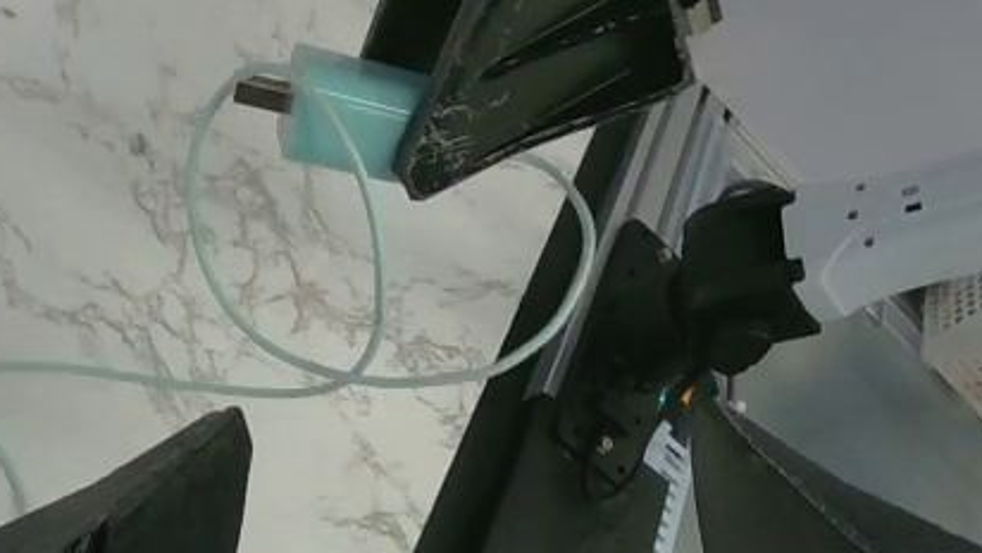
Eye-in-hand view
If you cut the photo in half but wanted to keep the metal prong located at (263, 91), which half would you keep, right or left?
Left
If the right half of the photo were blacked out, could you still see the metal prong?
Yes
